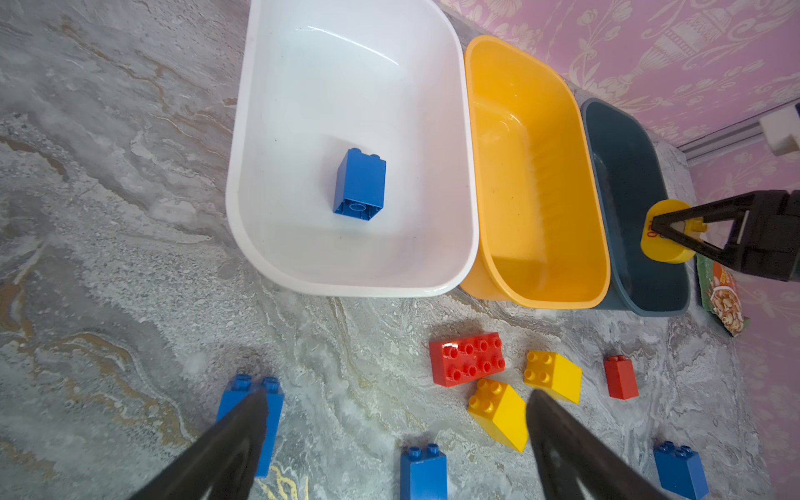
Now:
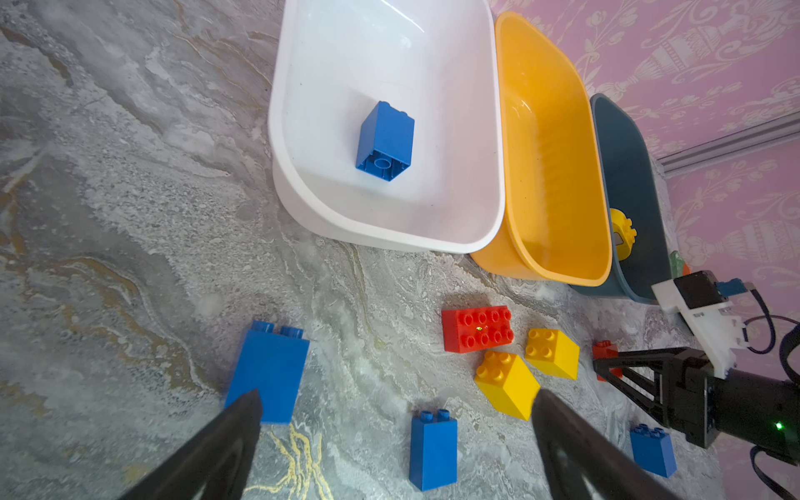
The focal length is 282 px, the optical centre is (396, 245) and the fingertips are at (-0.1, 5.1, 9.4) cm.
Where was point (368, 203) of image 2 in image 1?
[347, 246]
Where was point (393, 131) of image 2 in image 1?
[364, 177]
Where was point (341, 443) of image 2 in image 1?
[328, 485]
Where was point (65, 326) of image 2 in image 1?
[68, 397]
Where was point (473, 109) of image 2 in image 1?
[447, 140]
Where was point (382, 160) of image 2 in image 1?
[356, 204]
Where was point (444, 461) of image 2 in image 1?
[434, 496]
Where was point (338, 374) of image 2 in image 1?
[323, 417]
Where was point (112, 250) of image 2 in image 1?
[106, 323]
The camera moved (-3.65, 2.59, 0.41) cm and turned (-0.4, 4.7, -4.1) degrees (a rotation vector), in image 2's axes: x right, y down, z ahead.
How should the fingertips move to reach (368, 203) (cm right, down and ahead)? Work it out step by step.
Match in image 1: (347, 246)
Lens distortion: small
Corrected for the turn = (347, 246) rotated by (0.4, -4.7, 4.1) degrees = (323, 240)
Disparity in x = 323 - 368 = -45 px
Pixels from centre = 323 - 396 = -73 px
Depth = (focal length * move right - pixels from centre * move ahead) / disparity = (282 * (-3.65) - (-73) * 0.41) / (-45) = (-1029.3 - (-29.93)) / (-45) = -999.37 / (-45) = 22.2 cm
Right of the camera ~ -2.2 cm
Down from the camera ~ -3.1 cm
From the fingertips = (right, down, depth) - fingertips = (-2.2, -3.1, 22.2) - (-0.1, 5.1, 9.4) = (-2.1, -8.2, 12.8) cm
Would the fingertips close on that exact spot? no
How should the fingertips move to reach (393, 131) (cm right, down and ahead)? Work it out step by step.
Match in image 1: (364, 177)
Lens distortion: small
Corrected for the turn = (364, 177) rotated by (0.4, -4.7, 4.1) degrees = (345, 171)
Disparity in x = 345 - 393 = -48 px
Pixels from centre = 345 - 396 = -51 px
Depth = (focal length * move right - pixels from centre * move ahead) / disparity = (282 * (-3.65) - (-51) * 0.41) / (-48) = (-1029.3 - (-20.91)) / (-48) = -1008.39 / (-48) = 21.0 cm
Right of the camera ~ -0.2 cm
Down from the camera ~ -8.0 cm
From the fingertips = (right, down, depth) - fingertips = (-0.2, -8.0, 21.0) - (-0.1, 5.1, 9.4) = (-0.1, -13.1, 11.6) cm
Would the fingertips close on that exact spot? no
